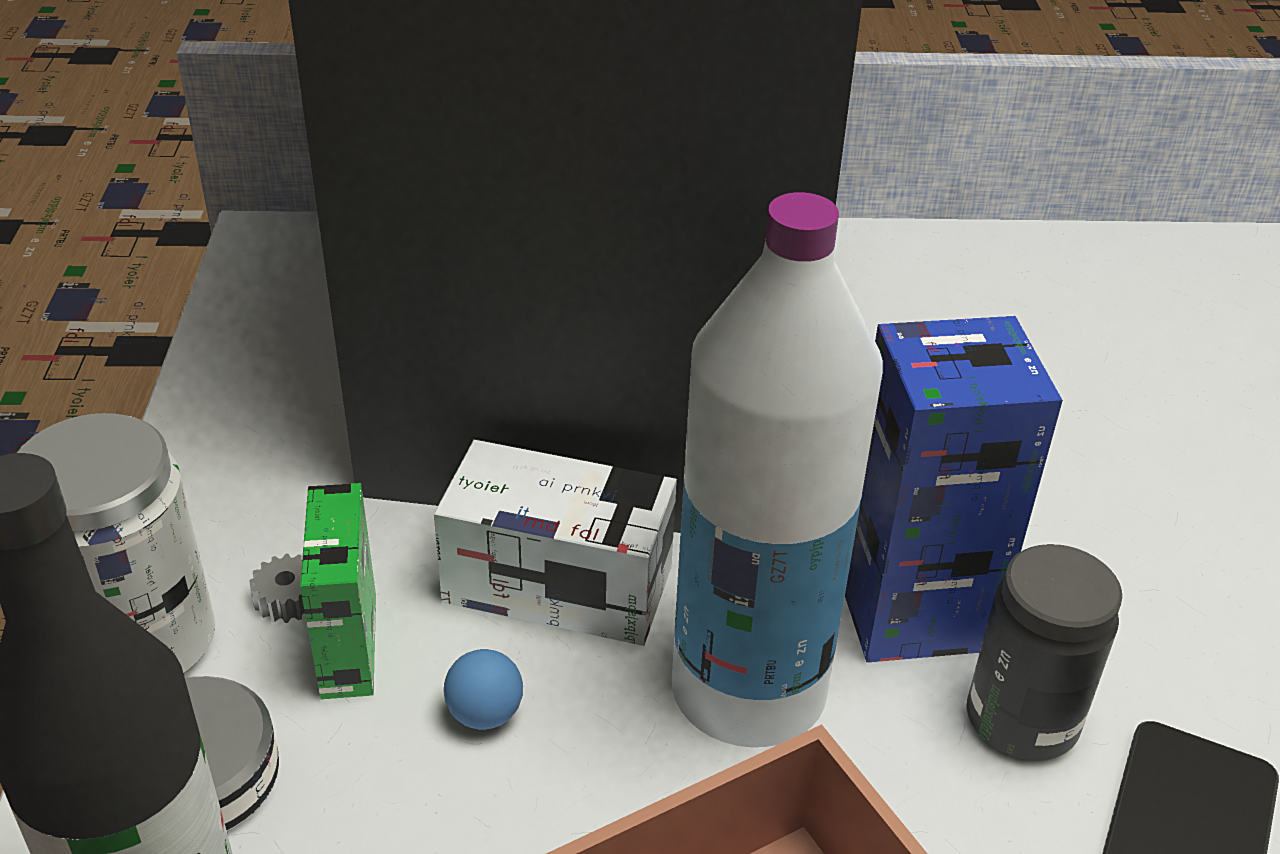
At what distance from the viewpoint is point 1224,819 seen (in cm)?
75.0

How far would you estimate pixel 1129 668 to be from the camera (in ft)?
2.745

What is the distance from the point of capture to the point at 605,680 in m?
0.820

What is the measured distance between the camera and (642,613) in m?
0.822

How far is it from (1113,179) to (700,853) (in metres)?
0.720

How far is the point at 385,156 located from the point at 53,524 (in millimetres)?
328

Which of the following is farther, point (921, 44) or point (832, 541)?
point (921, 44)

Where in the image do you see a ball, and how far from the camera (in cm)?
(483, 689), 76.5 cm

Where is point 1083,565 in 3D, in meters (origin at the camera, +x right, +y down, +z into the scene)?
(0.227, 0.071, 0.743)

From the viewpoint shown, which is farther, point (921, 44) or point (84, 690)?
point (921, 44)

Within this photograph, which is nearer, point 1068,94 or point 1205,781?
point 1205,781

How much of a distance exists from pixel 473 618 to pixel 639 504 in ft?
0.402

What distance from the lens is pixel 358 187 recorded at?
0.778m

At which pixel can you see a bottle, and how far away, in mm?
(772, 485), 663 mm

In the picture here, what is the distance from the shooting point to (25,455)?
1.642 ft

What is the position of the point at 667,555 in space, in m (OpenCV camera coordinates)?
(0.016, 0.076, 0.863)

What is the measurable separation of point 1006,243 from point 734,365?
1.982 ft

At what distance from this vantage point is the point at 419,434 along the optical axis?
2.912ft

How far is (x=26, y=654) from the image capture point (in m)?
0.521
